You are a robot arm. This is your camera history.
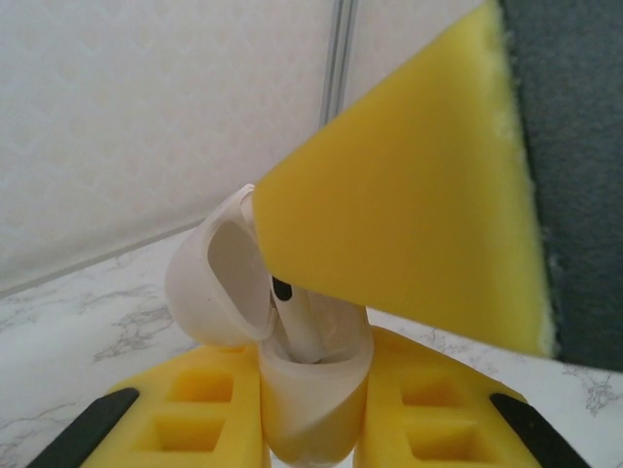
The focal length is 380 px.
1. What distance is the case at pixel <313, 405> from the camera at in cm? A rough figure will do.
The case at pixel <313, 405> appears at a camera distance of 6 cm.
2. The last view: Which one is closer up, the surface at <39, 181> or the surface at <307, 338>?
Depth-wise, of the surface at <39, 181> and the surface at <307, 338>, the nearer is the surface at <307, 338>.
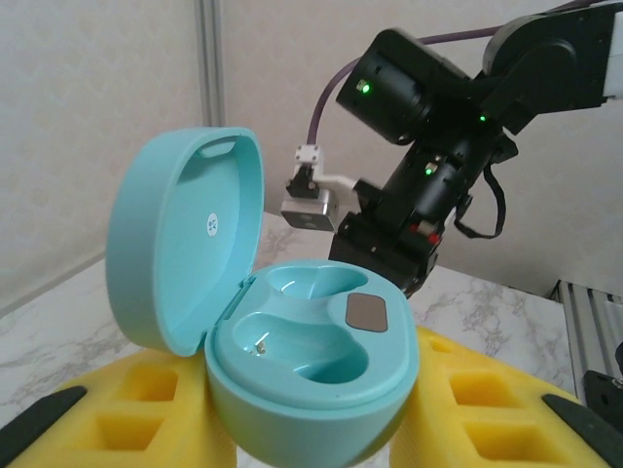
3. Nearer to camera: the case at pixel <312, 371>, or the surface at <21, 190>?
Between the surface at <21, 190> and the case at pixel <312, 371>, the nearer to the camera turns out to be the case at pixel <312, 371>.
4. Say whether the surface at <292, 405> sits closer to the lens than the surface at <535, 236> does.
yep
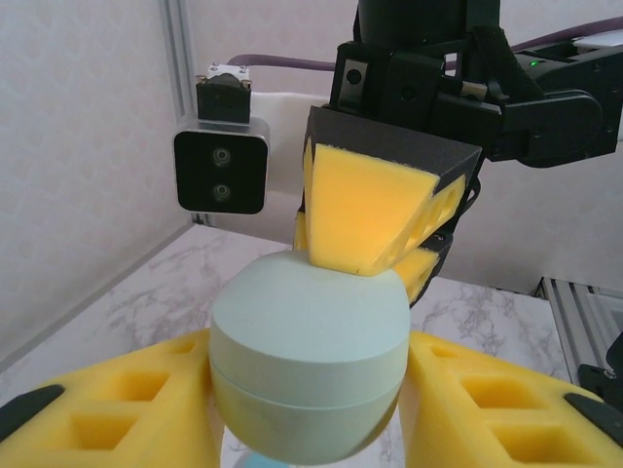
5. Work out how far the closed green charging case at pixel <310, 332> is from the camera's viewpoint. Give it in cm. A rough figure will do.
The distance from the camera to the closed green charging case at pixel <310, 332> is 6 cm.
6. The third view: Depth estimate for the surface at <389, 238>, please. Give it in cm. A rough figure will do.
Looking through the camera, the surface at <389, 238> is about 9 cm away.
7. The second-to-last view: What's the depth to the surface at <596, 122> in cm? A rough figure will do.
The distance from the camera to the surface at <596, 122> is 54 cm.
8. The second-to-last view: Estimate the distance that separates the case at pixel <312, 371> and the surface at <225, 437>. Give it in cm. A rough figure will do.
The distance from the case at pixel <312, 371> to the surface at <225, 437> is 2 cm.
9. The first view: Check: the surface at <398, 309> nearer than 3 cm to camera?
nope
